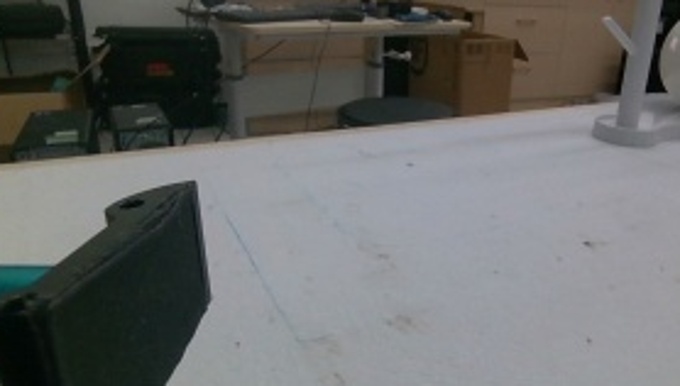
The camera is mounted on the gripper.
the spot at pixel (x=571, y=59) observed depth (cm):
275.5
depth to the spot at pixel (x=348, y=279) (cm):
26.5
nearer to lens (the spot at pixel (x=661, y=213) / the spot at pixel (x=439, y=257)):
spot at pixel (x=439, y=257)
distance between the spot at pixel (x=250, y=208) and the spot at pixel (x=571, y=130) (cm):
38.4
camera range to the spot at pixel (x=429, y=350) (cm):
21.2
the spot at pixel (x=250, y=208) distance to camera (cm):
34.9
est. distance the spot at pixel (x=661, y=213) to the spot at pixel (x=571, y=59) (cm):
272.5
